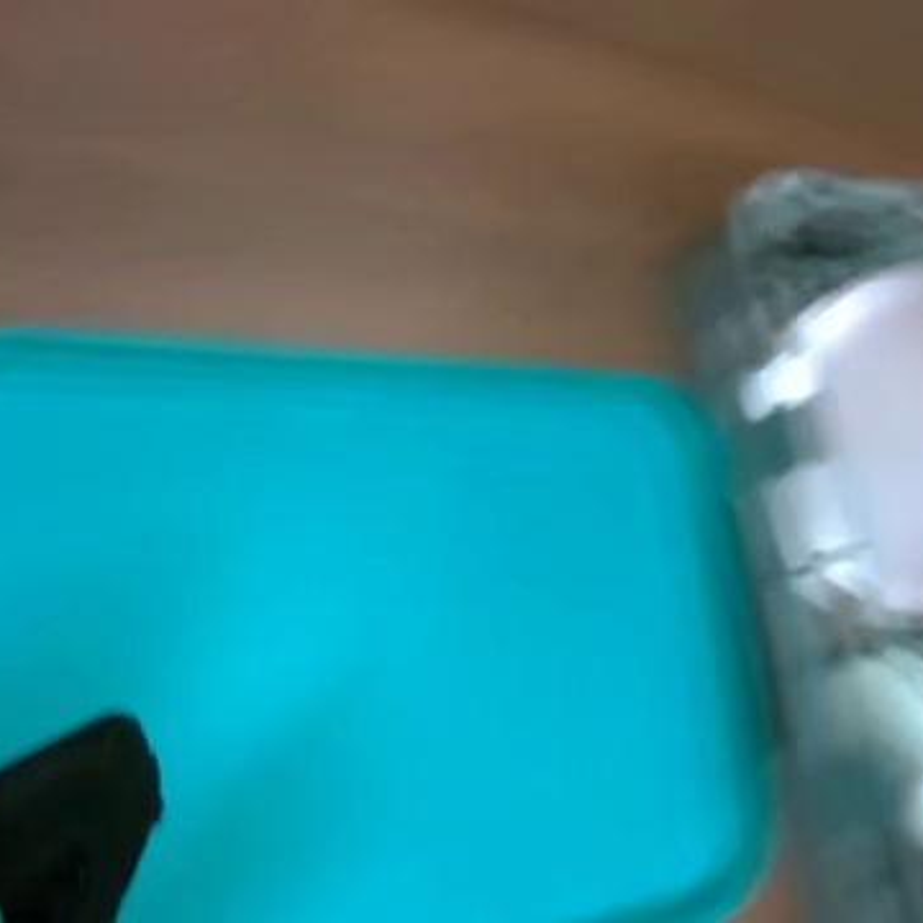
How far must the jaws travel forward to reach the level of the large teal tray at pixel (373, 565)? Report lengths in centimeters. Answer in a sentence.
Depth-wise, along the approach, the large teal tray lies in front of the fingers by 28.0 centimeters.
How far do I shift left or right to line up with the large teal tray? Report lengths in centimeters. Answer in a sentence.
The horizontal offset in the image from the tool tip to the large teal tray is 9.0 centimeters to the left.
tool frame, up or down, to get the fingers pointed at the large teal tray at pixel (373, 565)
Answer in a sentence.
In gripper coordinates, the vertical direction toward the large teal tray at pixel (373, 565) is down.
